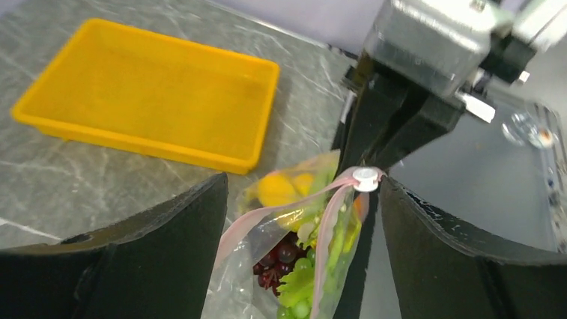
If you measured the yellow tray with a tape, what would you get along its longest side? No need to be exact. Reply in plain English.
Roughly 0.37 m at its longest.
